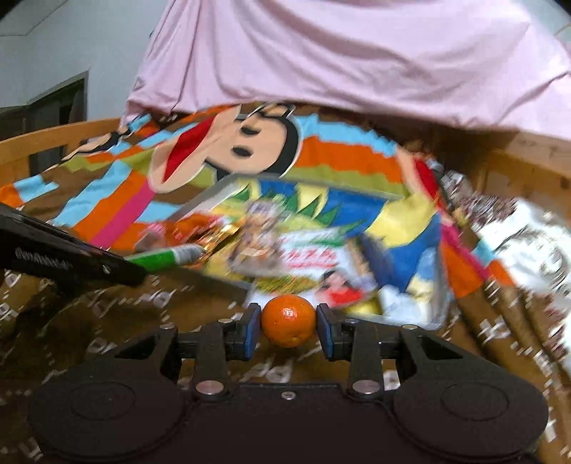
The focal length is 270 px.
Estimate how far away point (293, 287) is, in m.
0.235
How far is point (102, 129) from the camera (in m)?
0.625
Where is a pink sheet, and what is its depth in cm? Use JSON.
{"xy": [466, 63], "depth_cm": 41.1}
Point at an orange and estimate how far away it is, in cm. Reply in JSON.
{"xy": [288, 316], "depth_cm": 13.8}
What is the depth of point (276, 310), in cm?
14.1
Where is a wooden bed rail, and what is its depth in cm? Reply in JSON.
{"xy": [76, 131], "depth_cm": 51.9}
